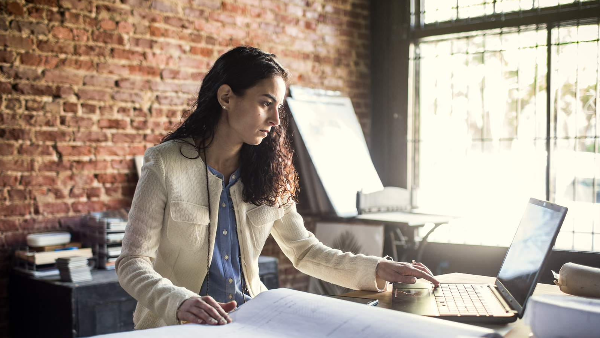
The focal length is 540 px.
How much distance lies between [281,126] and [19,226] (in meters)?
1.63

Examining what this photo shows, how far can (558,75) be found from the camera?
3.97 metres

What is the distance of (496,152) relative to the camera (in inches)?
167

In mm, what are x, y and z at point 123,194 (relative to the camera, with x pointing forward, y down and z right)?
(3192, 152, -1052)

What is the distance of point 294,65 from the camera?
4.25 m

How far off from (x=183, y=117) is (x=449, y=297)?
1171 mm

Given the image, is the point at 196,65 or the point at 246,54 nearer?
the point at 246,54

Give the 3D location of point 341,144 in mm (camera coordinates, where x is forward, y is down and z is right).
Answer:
(4111, -186, 316)

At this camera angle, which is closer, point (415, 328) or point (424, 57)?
point (415, 328)

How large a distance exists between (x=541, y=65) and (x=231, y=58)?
3.09 meters

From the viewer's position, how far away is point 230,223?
1.81m

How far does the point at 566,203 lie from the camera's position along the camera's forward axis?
3919 mm

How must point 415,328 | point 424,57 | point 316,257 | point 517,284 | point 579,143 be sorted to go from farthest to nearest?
point 424,57, point 579,143, point 316,257, point 517,284, point 415,328

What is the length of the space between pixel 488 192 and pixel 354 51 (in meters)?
1.68

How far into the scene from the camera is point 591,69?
12.6 ft

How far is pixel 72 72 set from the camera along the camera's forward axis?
295 centimetres

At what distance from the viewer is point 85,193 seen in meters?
3.02

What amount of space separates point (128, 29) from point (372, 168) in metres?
2.08

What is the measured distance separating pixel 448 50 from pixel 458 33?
6.0 inches

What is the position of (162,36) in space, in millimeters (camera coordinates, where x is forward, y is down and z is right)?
(3392, -833, -866)

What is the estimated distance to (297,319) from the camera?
1.00 meters

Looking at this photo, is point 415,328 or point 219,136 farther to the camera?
point 219,136

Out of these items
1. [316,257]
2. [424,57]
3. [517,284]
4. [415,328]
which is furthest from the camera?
[424,57]
